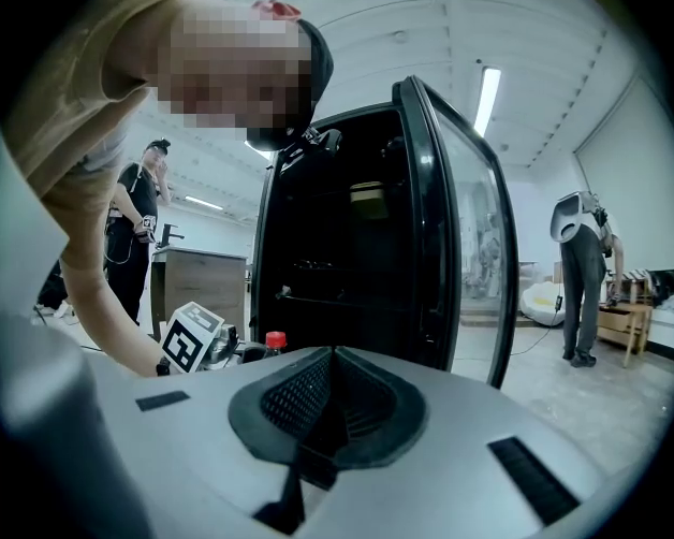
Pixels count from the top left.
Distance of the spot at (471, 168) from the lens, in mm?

2408 millimeters

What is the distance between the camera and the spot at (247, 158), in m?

2.612 meters

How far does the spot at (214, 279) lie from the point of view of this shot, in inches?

28.0 inches

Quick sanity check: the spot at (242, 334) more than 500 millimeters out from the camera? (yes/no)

yes

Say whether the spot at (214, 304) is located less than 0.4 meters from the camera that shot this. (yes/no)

no

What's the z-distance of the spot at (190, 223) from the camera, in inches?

154.2 inches

